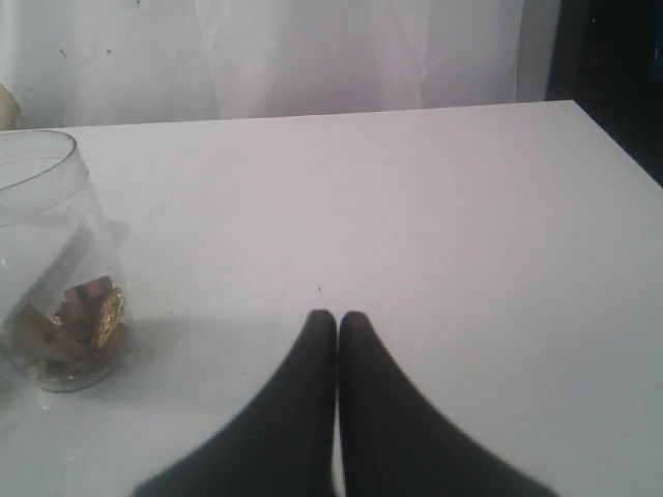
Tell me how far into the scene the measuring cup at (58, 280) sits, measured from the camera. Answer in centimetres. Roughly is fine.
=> approximately 25 cm
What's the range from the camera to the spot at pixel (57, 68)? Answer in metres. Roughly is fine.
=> approximately 0.69 m
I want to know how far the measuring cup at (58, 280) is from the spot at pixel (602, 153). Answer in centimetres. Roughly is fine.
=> approximately 46 cm
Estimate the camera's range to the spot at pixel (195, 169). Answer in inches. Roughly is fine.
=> approximately 21 in
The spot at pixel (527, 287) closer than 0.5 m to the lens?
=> yes
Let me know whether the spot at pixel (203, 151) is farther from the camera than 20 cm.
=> yes
